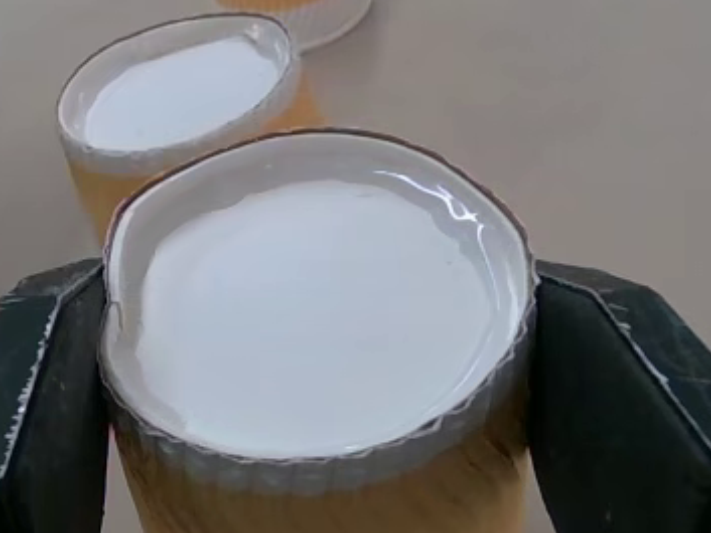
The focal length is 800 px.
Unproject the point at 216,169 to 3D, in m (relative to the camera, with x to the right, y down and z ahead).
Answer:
(-0.019, -0.013, 0.109)

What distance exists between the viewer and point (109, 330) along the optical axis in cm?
9.3

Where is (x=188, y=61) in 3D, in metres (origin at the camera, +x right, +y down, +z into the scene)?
(-0.038, -0.047, 0.178)

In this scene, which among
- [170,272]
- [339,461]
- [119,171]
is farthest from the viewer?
[119,171]

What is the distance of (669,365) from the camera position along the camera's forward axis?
0.073m

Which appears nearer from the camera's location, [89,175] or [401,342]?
[401,342]

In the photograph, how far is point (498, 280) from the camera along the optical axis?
0.302ft

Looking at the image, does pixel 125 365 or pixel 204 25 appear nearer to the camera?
pixel 125 365

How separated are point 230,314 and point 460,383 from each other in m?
0.027

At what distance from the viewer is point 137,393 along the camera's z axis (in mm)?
84

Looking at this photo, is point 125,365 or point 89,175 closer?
point 125,365

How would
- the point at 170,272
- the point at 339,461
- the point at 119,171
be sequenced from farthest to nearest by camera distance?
the point at 119,171 → the point at 170,272 → the point at 339,461

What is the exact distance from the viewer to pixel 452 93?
0.280m

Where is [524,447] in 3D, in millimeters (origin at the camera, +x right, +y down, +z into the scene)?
(20, 22, 99)

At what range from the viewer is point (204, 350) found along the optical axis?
0.088m

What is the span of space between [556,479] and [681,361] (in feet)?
0.080

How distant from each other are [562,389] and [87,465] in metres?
0.051

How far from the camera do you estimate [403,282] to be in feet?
0.307

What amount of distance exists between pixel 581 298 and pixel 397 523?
0.098 feet

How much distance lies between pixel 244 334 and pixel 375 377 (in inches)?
0.63

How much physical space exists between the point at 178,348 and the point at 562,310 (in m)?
0.042

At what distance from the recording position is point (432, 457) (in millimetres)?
81

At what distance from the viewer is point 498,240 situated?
9.7 centimetres
